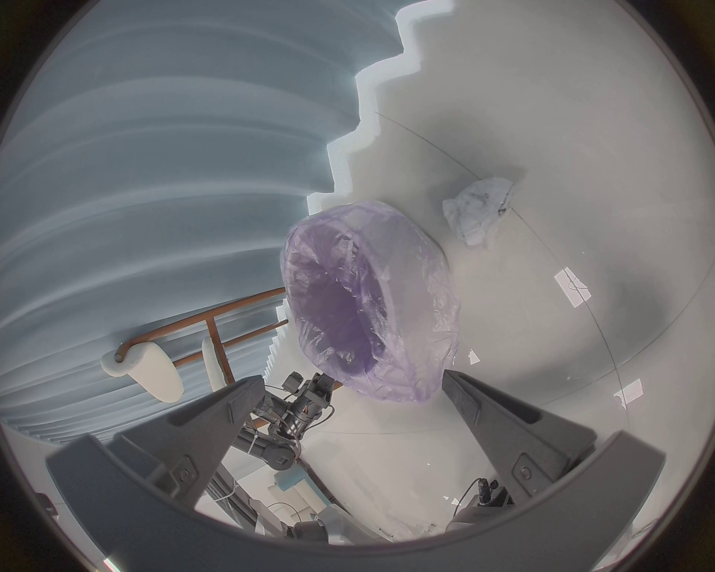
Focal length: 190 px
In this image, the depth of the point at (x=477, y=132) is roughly 9.4 in.
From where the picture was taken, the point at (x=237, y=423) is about 2.5 in away.
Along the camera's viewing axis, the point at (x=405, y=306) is 7.0 in out.
